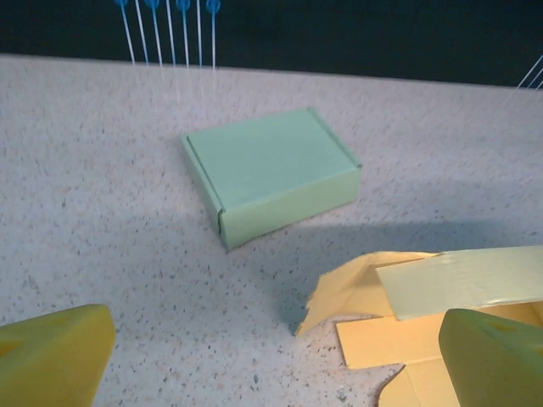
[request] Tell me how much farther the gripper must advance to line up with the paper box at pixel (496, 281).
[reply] 8.5 centimeters
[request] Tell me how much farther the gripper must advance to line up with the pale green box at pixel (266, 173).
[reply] 21.9 centimeters
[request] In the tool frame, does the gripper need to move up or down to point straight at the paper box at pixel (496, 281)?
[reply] Down
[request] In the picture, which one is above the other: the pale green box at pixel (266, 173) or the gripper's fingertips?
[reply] The pale green box at pixel (266, 173)
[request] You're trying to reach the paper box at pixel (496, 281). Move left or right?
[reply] Right
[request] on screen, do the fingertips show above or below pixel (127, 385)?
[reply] Above
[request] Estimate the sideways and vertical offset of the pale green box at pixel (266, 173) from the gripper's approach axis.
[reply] 1.0 centimeters to the left, 4.2 centimeters down
